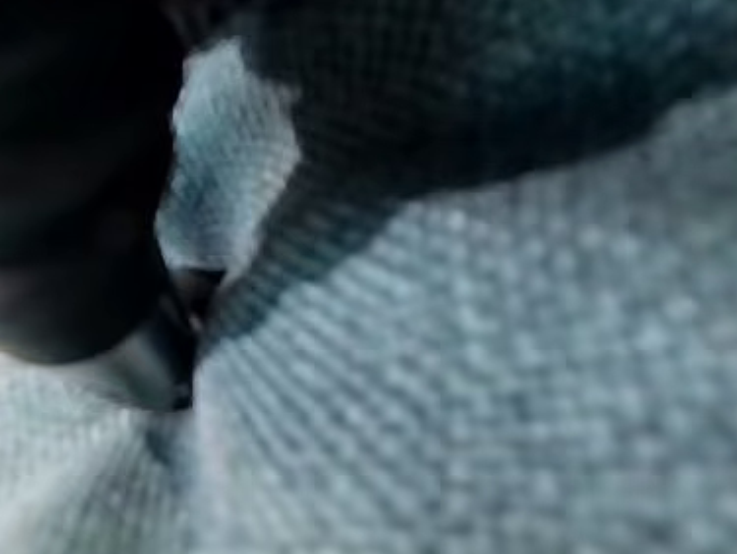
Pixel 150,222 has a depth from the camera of 7.1 cm.
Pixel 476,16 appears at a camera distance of 7.3 cm.
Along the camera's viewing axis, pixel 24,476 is 8.7 cm out.
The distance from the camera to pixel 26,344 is 7.0 cm.
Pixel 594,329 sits 5.9 cm from the camera.
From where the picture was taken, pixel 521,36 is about 7.1 cm away.
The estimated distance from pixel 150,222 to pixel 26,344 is 2.1 cm.
